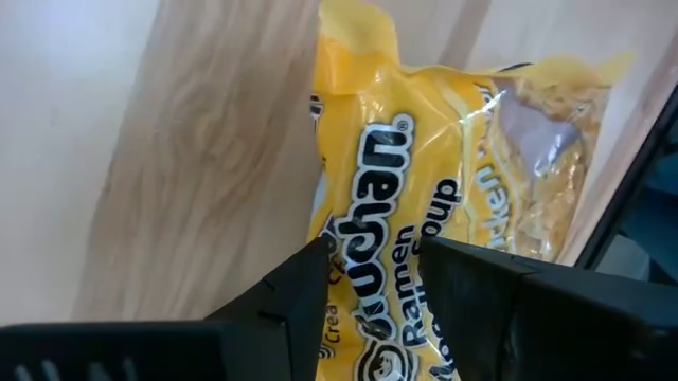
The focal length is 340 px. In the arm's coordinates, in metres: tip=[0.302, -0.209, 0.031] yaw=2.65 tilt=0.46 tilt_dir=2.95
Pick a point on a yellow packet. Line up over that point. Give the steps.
Yellow packet: pixel (425, 201)
Where the gripper would land: (374, 253)
Error right in the image ≈ 0.009 m
Error up in the image ≈ 0.019 m
Image right, in the arm's axes = (cos(yaw), sin(yaw)) = (cos(2.65), sin(2.65)) = (-0.882, 0.472)
Image up, in the arm's axes = (-sin(yaw), cos(yaw)) = (-0.472, -0.882)
Move = error right × image right + error up × image up = 0.009 × (-0.882, 0.472) + 0.019 × (-0.472, -0.882) = (-0.017, -0.013) m
New position = tip + move = (0.302, -0.209) + (-0.017, -0.013) = (0.285, -0.222) m
Distance to move = √((-0.017)² + (-0.013)²) = 0.021 m
Lined up before moving (within 0.02 m)? 0.021 ≥ 0.02, so no
